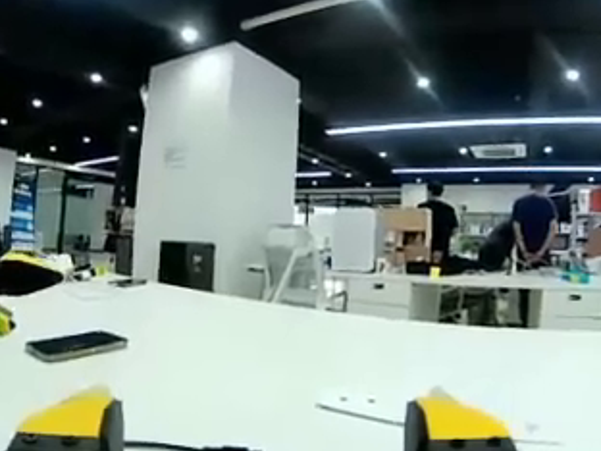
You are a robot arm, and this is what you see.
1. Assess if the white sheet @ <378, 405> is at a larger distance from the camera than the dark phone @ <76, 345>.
no
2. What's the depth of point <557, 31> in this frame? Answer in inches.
about 113.2 inches
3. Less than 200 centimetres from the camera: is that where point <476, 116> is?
no
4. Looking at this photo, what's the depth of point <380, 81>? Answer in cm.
about 434.2 centimetres
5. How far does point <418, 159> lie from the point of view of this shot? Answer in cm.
about 568.1 centimetres
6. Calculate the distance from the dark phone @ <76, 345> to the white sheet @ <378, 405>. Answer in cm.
about 44.0 centimetres
